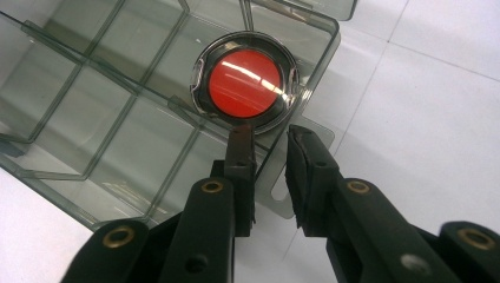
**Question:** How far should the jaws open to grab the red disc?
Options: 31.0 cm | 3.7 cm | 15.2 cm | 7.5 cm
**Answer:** 3.7 cm

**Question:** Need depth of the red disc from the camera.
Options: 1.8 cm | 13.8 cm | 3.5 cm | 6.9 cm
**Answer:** 13.8 cm

